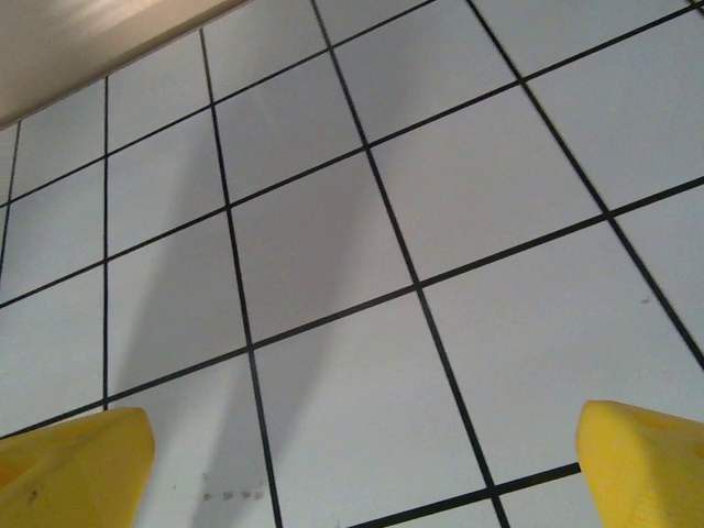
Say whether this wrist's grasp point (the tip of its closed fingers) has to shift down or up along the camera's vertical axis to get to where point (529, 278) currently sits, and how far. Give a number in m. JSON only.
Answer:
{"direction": "up", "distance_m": 0.029}

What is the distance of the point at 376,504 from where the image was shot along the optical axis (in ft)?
0.643

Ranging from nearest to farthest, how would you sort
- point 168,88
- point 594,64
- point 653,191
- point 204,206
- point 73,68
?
point 653,191 → point 594,64 → point 204,206 → point 168,88 → point 73,68

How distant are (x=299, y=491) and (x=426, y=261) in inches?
5.17

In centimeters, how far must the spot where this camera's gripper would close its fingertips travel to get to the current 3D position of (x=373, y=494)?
12.6

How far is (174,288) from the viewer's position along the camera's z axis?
278mm

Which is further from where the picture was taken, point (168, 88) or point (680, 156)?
point (168, 88)

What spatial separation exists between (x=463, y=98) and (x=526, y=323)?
145mm

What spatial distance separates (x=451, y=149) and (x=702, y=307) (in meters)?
0.145

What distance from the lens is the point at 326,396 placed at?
22.2cm

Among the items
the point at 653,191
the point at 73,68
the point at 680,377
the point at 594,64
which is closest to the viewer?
the point at 680,377

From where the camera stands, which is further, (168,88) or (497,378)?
(168,88)

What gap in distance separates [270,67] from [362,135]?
111 millimetres

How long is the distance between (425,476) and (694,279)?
0.489 feet

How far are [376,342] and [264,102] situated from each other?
0.201m

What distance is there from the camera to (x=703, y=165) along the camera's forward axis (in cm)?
21.0

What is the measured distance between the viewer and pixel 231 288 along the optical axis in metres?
0.265

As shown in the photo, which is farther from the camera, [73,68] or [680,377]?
[73,68]

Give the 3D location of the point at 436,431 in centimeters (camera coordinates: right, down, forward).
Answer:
(3.9, 7.5, 20.0)

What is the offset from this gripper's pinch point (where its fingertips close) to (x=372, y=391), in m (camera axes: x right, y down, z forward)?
(0.008, 0.026, 0.123)

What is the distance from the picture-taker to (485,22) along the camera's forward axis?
0.285 meters

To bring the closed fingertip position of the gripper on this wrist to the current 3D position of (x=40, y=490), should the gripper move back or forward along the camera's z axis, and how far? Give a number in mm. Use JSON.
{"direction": "back", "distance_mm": 29}

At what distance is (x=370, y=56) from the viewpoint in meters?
0.304

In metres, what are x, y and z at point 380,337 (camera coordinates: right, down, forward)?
(0.015, 0.035, 0.225)

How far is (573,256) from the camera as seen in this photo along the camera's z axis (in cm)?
21.1

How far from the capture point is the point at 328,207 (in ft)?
0.873

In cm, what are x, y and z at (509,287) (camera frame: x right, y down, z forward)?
(7.9, 0.9, 21.5)
